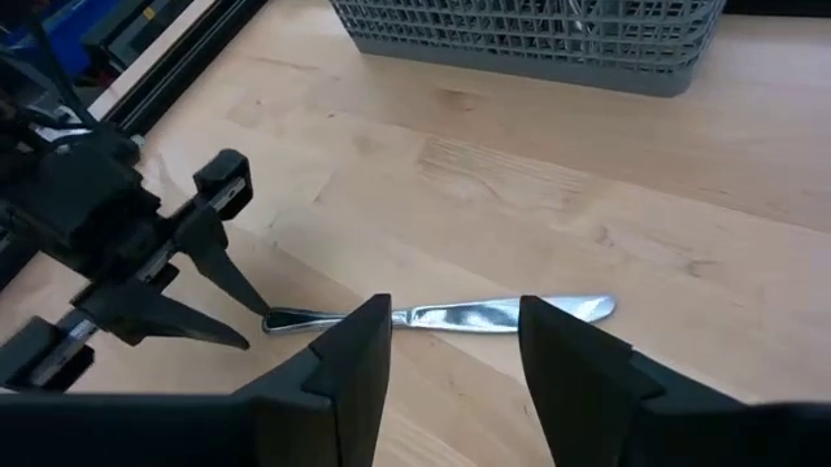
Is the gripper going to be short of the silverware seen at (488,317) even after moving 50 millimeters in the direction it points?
Yep.
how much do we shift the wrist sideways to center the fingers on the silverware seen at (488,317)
Something like 0.032 meters right.
